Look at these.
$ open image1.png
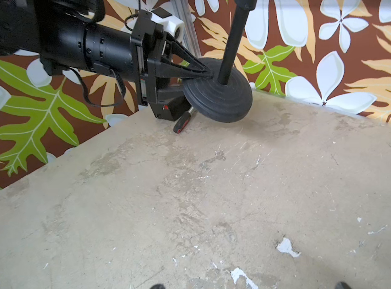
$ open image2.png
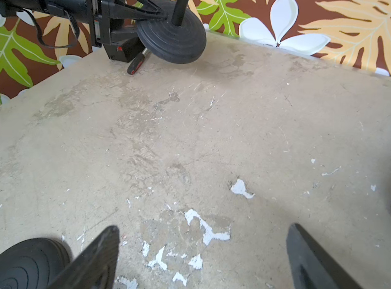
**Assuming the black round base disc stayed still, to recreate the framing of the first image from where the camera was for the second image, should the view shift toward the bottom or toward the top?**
toward the top

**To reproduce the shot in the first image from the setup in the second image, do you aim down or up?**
up

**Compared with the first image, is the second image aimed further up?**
no

